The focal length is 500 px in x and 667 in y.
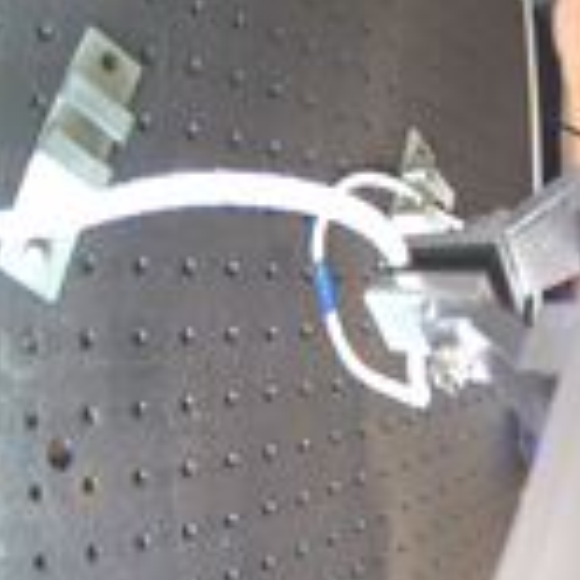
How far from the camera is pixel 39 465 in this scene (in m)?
0.190

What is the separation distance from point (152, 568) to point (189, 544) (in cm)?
2.2

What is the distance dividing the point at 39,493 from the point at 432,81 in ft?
1.082

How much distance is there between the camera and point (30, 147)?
0.186 m

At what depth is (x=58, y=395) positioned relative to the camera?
0.642 feet

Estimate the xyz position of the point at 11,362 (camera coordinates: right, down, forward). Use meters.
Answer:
(-0.114, 0.022, 0.183)

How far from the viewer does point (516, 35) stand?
0.454 m

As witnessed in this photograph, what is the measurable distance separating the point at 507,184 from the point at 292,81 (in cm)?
26.0

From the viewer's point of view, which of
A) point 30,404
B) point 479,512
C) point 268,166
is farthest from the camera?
point 479,512

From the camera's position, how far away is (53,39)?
190mm

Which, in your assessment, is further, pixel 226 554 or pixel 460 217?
pixel 460 217

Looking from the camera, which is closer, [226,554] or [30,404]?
[30,404]

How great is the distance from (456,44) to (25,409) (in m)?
0.366

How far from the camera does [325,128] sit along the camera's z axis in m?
0.289

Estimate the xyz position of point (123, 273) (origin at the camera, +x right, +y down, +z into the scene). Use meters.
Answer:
(-0.074, -0.006, 0.214)

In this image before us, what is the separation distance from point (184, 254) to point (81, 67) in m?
0.081

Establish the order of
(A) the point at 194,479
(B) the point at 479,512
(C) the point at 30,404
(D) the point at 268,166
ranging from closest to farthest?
1. (C) the point at 30,404
2. (A) the point at 194,479
3. (D) the point at 268,166
4. (B) the point at 479,512

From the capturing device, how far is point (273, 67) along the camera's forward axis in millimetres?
264

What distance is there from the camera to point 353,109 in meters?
0.303

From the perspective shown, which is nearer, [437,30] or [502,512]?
[437,30]

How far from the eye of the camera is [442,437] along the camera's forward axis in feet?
1.219

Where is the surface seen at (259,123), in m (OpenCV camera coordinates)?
(-0.016, -0.066, 0.259)

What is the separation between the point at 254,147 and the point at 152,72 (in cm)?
6.3
